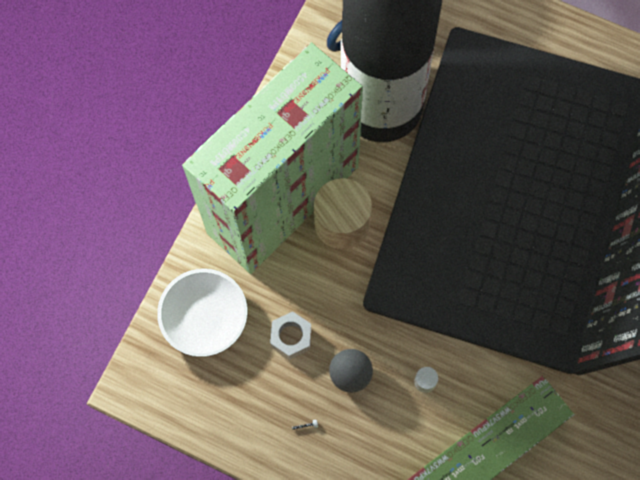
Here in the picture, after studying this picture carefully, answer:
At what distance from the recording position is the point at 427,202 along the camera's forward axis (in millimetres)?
1186

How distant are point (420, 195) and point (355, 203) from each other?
8.4 centimetres

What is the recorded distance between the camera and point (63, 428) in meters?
1.745

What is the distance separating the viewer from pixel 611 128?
120.6 centimetres

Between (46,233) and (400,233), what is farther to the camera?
(46,233)

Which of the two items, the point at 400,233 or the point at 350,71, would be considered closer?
the point at 350,71

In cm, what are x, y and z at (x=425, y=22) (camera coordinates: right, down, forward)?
(9.1, -18.8, 99.3)

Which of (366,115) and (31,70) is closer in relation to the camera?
(366,115)

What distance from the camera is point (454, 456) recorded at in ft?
3.556

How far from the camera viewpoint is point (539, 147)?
1201mm

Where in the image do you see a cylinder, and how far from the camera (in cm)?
(342, 213), 113.8 cm

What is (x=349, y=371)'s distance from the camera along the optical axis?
1.104m

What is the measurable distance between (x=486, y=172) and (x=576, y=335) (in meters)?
0.191

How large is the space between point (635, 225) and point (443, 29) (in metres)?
0.311

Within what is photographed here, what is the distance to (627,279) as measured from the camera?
42.59 inches

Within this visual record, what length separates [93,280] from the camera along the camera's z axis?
1.812 metres

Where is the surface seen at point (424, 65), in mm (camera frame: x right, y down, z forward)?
(98, -163, 1075)

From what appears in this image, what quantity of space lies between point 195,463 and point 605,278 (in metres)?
0.810
